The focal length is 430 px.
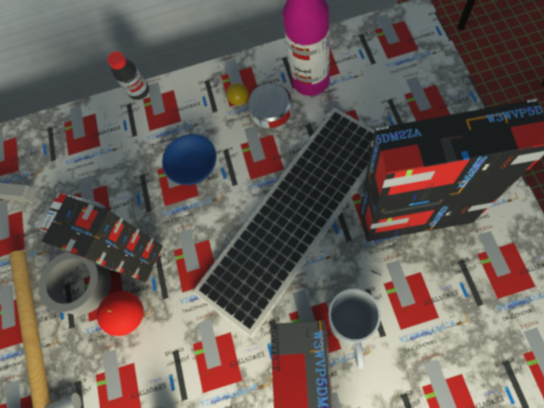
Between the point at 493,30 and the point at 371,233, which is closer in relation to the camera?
the point at 371,233

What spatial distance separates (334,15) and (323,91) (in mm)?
352

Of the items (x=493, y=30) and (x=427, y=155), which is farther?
(x=493, y=30)

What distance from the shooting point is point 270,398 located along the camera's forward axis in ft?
2.263

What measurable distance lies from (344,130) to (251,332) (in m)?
0.403

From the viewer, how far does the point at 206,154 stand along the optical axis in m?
0.845

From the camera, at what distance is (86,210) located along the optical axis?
24.26 inches

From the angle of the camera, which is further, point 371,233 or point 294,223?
point 294,223

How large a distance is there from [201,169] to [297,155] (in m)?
0.186

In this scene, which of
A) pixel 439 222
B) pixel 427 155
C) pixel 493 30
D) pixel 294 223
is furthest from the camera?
pixel 493 30

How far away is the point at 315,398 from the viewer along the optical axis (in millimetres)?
422

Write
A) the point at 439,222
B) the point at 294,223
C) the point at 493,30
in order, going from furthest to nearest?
the point at 493,30 > the point at 294,223 > the point at 439,222

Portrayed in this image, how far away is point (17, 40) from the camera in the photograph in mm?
936

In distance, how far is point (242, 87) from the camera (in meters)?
0.848

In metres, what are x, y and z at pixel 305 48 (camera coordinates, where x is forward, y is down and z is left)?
(0.732, -0.264, -0.057)

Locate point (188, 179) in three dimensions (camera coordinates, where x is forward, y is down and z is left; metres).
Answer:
(0.831, -0.046, 0.158)

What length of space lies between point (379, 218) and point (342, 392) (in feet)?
0.934

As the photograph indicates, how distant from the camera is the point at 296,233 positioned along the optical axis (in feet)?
2.484

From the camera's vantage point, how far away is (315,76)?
0.807 m

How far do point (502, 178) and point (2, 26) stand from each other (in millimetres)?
962

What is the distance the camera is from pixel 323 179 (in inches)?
30.87

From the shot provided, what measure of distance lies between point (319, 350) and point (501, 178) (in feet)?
1.059

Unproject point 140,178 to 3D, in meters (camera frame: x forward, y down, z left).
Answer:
(0.852, -0.048, 0.252)
